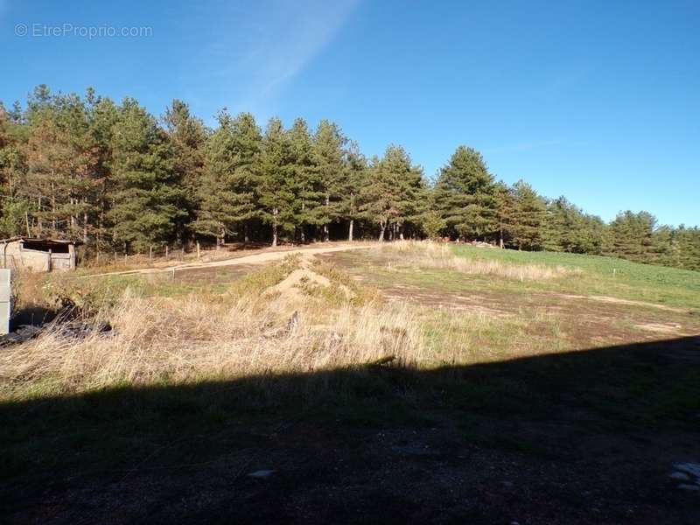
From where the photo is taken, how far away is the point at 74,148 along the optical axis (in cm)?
3266

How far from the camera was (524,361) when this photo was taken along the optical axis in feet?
28.7

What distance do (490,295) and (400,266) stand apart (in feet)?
37.2

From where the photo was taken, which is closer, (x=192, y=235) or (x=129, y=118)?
(x=129, y=118)

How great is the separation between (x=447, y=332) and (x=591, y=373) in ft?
10.7

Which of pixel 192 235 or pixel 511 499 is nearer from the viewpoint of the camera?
pixel 511 499

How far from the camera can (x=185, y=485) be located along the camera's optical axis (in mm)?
3627

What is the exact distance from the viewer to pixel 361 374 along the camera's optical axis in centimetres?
680

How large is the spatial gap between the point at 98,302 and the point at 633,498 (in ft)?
40.6

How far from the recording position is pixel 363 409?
223 inches

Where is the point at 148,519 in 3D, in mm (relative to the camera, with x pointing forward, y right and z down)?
(3127, -1493, 1901)

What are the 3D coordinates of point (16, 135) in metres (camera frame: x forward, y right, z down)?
(39.81, -31.46, -12.00)

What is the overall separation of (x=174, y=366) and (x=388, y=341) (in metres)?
3.84

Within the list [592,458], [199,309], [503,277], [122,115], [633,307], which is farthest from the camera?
[122,115]

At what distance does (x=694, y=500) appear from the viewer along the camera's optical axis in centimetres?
367

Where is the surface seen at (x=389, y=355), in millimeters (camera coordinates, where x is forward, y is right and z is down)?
(7527, 709, 1660)

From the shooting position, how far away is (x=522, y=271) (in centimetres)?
2712

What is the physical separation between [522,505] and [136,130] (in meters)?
36.5

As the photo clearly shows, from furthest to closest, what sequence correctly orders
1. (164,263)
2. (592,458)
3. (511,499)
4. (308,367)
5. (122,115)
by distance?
(122,115) → (164,263) → (308,367) → (592,458) → (511,499)

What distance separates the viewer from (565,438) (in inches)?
200

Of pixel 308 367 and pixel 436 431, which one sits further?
pixel 308 367

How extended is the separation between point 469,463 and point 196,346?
5190mm

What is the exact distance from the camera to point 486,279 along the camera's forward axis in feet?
83.2
